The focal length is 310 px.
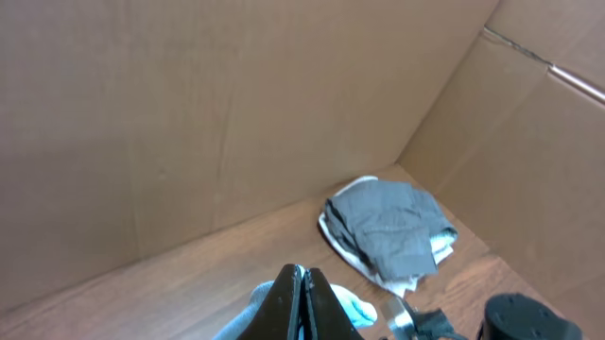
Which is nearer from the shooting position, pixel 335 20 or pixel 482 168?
pixel 335 20

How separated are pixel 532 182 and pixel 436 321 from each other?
0.647 meters

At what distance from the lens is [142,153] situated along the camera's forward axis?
1.332 feet

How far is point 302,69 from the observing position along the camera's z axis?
1.547ft

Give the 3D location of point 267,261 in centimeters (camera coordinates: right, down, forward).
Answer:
(-7.8, 19.7, 66.8)

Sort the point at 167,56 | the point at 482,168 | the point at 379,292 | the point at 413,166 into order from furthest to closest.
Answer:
the point at 413,166 → the point at 482,168 → the point at 379,292 → the point at 167,56

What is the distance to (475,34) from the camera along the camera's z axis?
737 mm

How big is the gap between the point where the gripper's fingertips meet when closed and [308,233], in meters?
0.665

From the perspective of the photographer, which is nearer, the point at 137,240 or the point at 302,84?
the point at 302,84

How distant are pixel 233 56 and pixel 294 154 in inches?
11.43

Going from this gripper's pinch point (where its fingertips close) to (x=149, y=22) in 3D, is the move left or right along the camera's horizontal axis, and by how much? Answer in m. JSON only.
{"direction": "left", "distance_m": 0.147}

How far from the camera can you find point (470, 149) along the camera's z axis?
0.853 metres

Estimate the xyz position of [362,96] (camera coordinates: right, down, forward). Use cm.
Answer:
(12.1, -15.3, 63.3)

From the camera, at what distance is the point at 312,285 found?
0.250ft

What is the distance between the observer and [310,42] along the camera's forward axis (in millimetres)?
442

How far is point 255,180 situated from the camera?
0.629 m

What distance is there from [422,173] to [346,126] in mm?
446

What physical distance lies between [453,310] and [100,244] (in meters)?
0.730

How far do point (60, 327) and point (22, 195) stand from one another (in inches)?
10.59

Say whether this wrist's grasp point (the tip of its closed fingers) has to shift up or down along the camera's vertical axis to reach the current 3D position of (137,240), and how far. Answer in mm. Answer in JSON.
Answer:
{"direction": "down", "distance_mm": 90}

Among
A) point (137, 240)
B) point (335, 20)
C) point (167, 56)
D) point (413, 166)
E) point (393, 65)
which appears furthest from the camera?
point (413, 166)

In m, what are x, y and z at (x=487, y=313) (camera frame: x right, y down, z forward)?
(0.173, 0.134, 0.286)

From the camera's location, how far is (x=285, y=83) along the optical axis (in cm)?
47.3

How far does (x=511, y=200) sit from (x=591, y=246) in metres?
0.179

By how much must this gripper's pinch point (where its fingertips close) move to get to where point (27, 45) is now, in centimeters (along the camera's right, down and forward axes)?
(-22.7, -13.7, 15.6)

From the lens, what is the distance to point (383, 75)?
619mm

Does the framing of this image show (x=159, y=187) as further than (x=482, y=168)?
No
